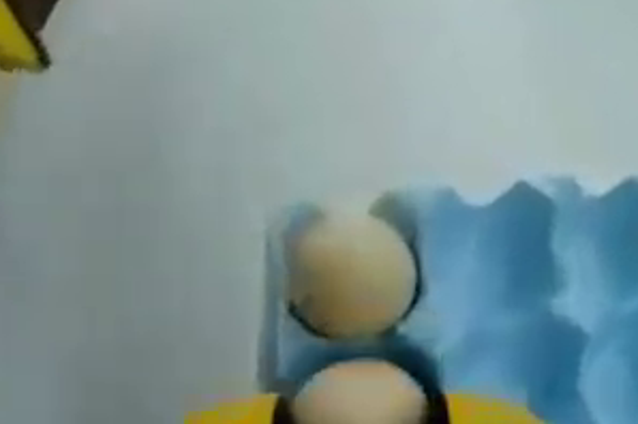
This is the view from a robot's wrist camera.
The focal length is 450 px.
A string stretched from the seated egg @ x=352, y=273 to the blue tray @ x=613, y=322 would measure 3.6 inches.
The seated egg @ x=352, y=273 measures 1.6 inches across.
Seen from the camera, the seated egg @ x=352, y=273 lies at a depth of 4.9 inches.
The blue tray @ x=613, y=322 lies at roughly 5.2 inches from the camera.
